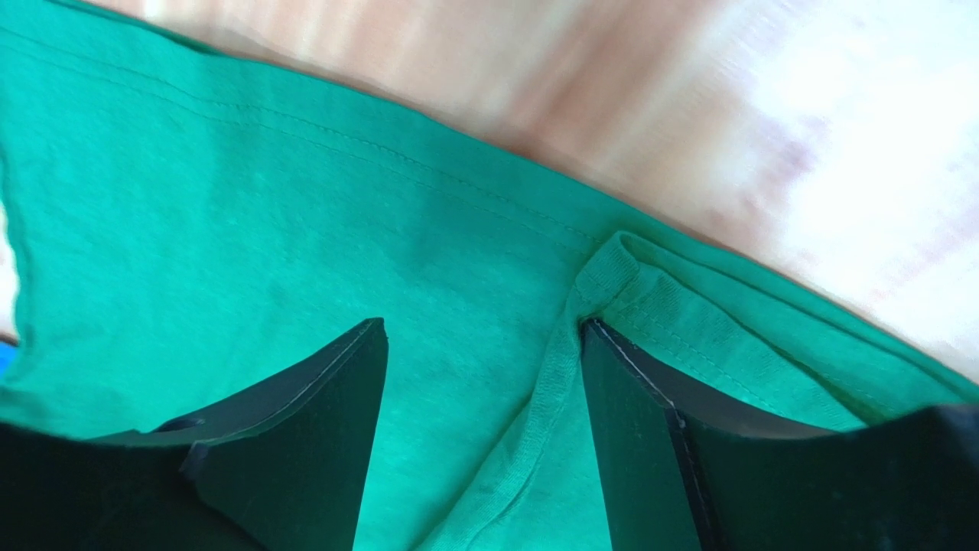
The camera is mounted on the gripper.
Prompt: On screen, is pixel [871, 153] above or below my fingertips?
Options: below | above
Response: above

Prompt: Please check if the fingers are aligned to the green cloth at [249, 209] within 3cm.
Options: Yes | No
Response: No

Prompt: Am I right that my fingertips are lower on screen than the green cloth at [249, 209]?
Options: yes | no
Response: yes

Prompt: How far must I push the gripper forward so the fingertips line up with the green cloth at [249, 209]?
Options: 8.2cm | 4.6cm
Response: 4.6cm

